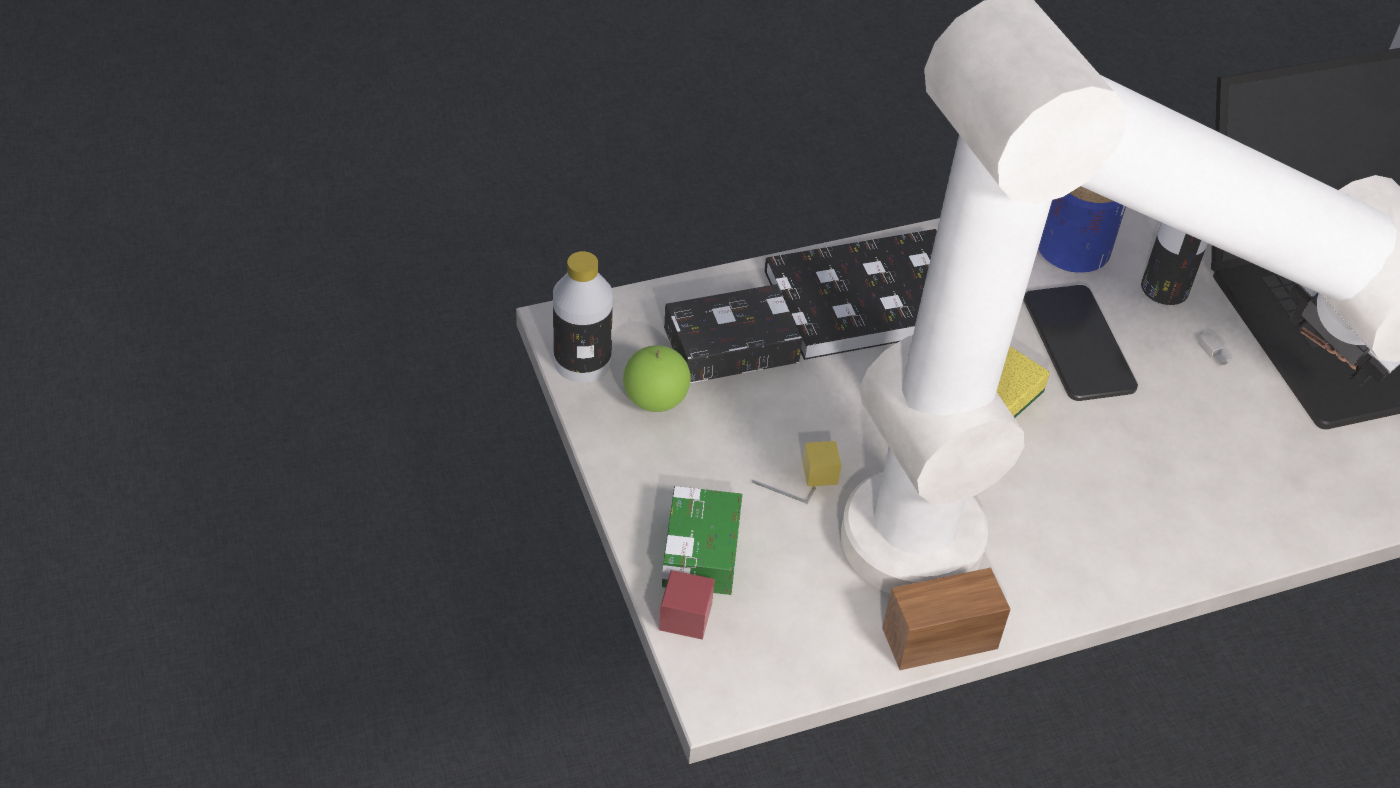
farther from camera (the phone near <1080, 343> vs the block near <945, 618>) = The phone
sensor-to-box near <733, 332> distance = 1.8 meters
camera-to-bottle near <582, 321> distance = 1.7 meters
pixel <932, 281> distance to camera = 1.4 meters
farther from viewpoint pixel <790, 785> vs pixel <706, 552> = Pixel <790, 785>
closer one (pixel <908, 705>, pixel <1090, 270>) = Pixel <1090, 270>
pixel <1000, 610> observed depth = 1.6 meters
